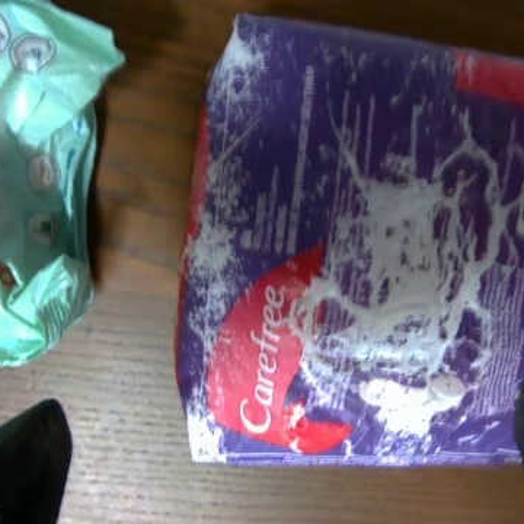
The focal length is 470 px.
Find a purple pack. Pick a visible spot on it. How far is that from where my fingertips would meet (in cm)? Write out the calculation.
Where the fingertips would meet: at (276, 433), depth ≈ 9.5 cm
Purple pack: at (399, 249), depth ≈ 12.5 cm
Ahead = object depth − fingertip depth = 12.5 − 9.5 = 3.0 cm
Right of the fingertips ≈ 3.2 cm
Down from the fingertips ≈ -3.8 cm
Straight-line distance = √(ahead² + right² + down²) = √(3.0² + 3.2² + (-3.8)²) = 5.8 cm
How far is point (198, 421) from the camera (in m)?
0.127
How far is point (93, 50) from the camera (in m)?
0.122
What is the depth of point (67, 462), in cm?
9.3
